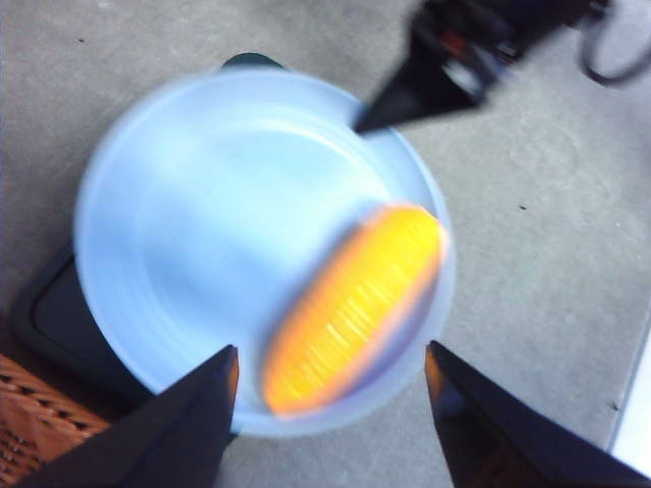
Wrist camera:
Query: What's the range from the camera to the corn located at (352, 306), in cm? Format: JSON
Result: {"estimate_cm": 26.0}
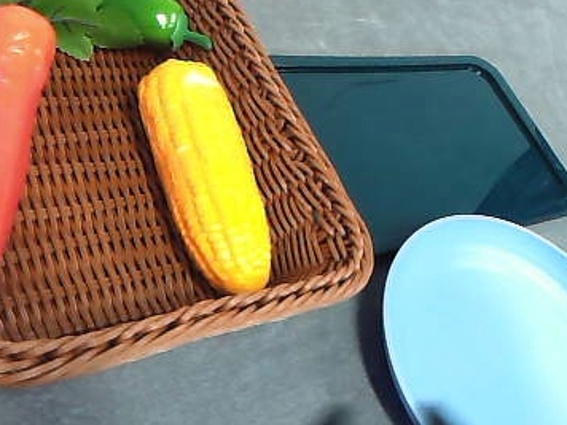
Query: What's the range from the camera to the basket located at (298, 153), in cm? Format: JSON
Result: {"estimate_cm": 38.8}
